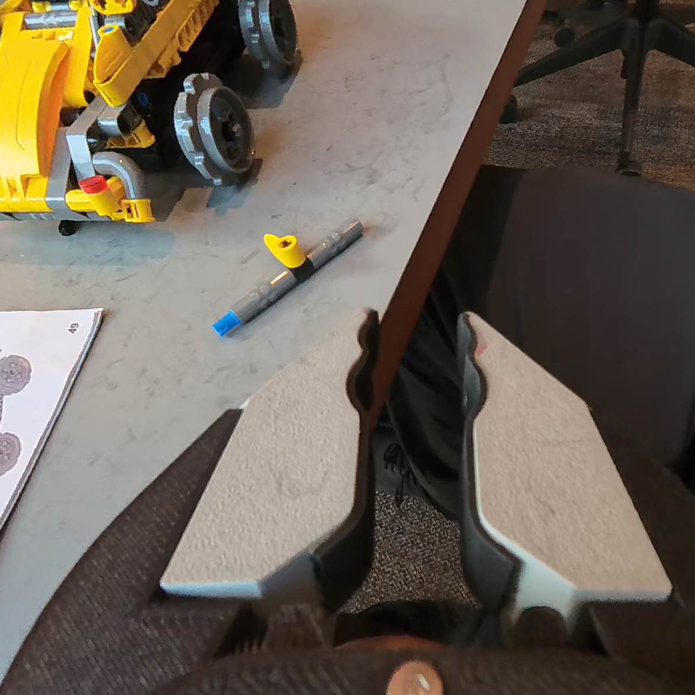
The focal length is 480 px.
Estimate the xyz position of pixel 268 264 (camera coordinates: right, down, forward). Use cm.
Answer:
(-2.7, -3.1, 18.5)

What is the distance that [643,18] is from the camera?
0.996 m

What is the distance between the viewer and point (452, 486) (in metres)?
0.627

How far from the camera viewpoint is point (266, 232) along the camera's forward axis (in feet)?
0.639

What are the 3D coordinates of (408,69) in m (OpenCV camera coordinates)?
(0.032, -0.137, 0.236)

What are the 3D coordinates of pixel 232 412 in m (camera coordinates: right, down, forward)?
(-0.021, 0.013, 0.098)

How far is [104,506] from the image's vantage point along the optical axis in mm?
147

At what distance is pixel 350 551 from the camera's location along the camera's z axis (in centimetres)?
7.2

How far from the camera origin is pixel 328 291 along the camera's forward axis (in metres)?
0.171

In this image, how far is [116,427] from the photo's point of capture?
0.161 meters

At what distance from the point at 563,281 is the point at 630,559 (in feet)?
0.750

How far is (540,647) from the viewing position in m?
0.053

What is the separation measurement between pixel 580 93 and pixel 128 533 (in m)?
1.507

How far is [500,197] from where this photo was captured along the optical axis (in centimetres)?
30.4
